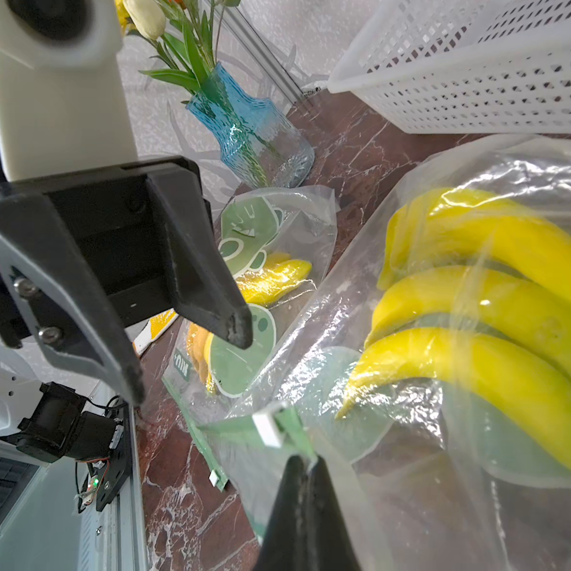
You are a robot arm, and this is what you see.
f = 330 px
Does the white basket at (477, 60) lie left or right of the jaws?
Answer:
right
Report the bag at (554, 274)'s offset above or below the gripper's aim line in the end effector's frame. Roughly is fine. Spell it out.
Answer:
two centimetres up
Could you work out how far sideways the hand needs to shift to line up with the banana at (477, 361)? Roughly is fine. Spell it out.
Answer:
nine centimetres to the right
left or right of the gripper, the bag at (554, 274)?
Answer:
right
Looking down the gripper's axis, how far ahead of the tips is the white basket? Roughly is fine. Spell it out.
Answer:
seventeen centimetres
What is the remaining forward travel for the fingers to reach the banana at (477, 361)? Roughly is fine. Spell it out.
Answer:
seven centimetres
